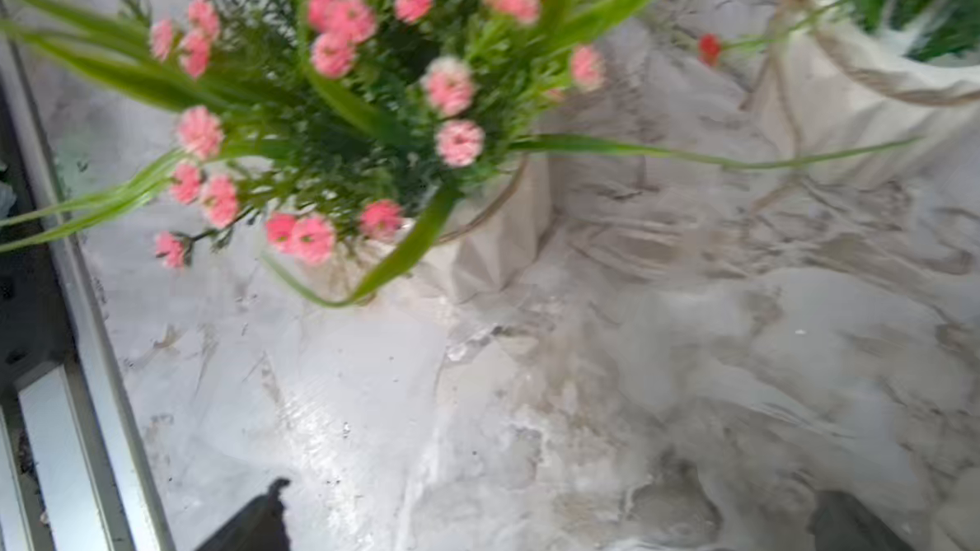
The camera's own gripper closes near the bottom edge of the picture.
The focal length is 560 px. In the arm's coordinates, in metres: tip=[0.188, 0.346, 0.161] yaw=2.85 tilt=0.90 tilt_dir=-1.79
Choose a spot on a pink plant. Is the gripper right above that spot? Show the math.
Pink plant: pixel (457, 133)
Where the gripper would land: (587, 502)
Offset right in the image ≈ -0.025 m
Offset up in the image ≈ 0.078 m
Image right, in the arm's axes = (cos(yaw), sin(yaw)) = (cos(2.85), sin(2.85)) = (-0.958, 0.287)
Image up, in the arm's axes = (-sin(yaw), cos(yaw)) = (-0.287, -0.958)
Move = offset right * image right + offset up * image up = -0.025 * (-0.958, 0.287) + 0.078 * (-0.287, -0.958) = (0.002, -0.082) m
Goal = tip + move = (0.188, 0.346) + (0.002, -0.082) = (0.190, 0.264) m
Distance to move = sqrt(0.002^2 + (-0.082)^2) = 0.082 m
Lined up (within 0.02 m)? 0.082 >= 0.02, so no
